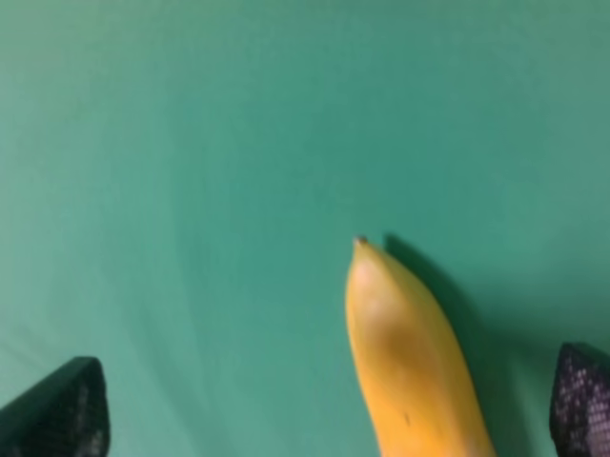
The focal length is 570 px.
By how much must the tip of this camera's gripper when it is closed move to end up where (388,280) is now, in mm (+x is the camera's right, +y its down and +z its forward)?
(20, -17, 47)

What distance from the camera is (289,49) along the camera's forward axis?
17.6cm

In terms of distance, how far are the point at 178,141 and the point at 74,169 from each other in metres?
0.05

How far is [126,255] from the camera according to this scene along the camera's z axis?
0.764 feet

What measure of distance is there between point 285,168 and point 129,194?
0.07 meters

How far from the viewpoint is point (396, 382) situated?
0.17m

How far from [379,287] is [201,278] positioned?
0.08 m

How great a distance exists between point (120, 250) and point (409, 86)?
5.27 inches

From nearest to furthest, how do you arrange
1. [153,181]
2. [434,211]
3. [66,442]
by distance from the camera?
1. [66,442]
2. [434,211]
3. [153,181]

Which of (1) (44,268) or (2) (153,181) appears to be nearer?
(2) (153,181)

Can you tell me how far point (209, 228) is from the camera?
212 millimetres

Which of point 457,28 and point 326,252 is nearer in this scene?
point 457,28

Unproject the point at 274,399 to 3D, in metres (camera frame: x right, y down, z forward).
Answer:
(-0.011, 0.066, 0.228)

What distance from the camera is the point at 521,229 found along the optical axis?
0.548 feet

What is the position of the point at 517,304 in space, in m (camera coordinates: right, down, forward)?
(0.065, 0.022, 0.175)

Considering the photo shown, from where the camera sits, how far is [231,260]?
0.21 metres

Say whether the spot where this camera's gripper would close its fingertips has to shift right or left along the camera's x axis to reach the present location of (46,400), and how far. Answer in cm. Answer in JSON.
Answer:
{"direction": "left", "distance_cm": 5.0}

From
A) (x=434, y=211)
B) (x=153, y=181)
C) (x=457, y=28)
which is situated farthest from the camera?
(x=153, y=181)

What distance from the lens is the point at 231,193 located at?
202 mm

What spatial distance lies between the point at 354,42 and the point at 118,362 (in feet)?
0.57

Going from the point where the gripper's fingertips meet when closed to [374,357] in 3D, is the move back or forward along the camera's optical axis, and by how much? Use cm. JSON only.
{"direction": "forward", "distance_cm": 4.9}

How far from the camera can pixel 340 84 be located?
17.3 cm

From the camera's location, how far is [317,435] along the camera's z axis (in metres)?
0.23

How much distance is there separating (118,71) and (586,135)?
15.1cm

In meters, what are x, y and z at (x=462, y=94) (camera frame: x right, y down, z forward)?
(0.044, -0.038, 0.160)

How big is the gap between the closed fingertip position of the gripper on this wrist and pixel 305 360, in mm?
97

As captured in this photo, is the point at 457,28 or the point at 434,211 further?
the point at 434,211
